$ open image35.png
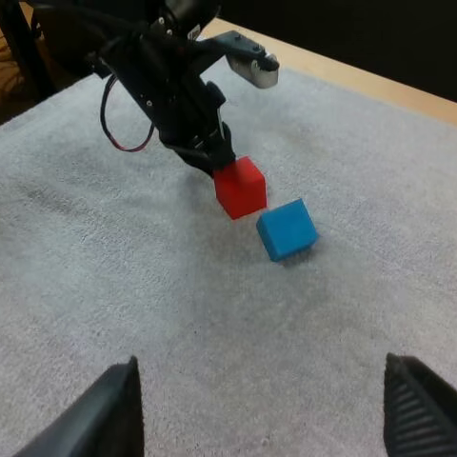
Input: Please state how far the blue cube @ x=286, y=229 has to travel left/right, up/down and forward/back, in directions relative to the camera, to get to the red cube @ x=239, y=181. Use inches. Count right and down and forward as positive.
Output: (-1.6, -1.7, 0.4)
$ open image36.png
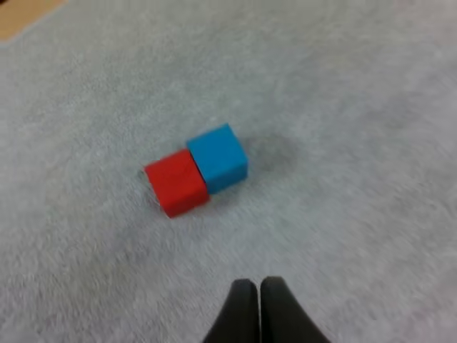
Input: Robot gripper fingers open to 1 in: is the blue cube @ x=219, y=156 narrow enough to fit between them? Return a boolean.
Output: false
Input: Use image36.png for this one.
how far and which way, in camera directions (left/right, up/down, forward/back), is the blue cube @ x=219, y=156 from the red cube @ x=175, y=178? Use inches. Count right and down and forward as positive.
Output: (1.4, -0.7, 0.1)
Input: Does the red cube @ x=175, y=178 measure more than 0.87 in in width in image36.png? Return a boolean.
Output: true
